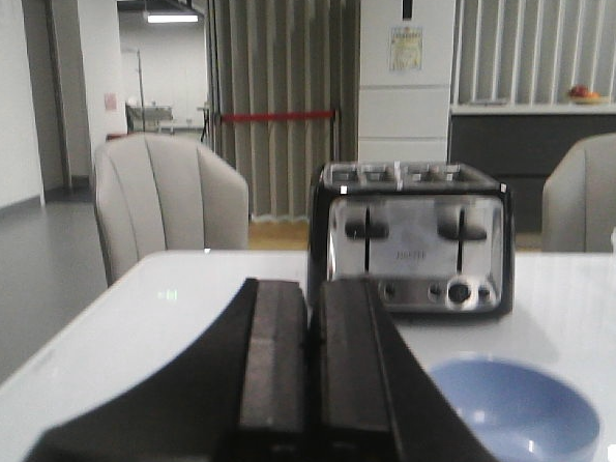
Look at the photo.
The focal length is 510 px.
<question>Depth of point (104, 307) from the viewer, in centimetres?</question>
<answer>Around 72.5 cm.</answer>
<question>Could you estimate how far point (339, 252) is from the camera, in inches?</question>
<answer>That's 25.3 in.</answer>
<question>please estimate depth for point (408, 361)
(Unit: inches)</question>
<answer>Looks like 3.5 in.</answer>
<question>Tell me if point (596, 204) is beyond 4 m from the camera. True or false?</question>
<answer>False</answer>
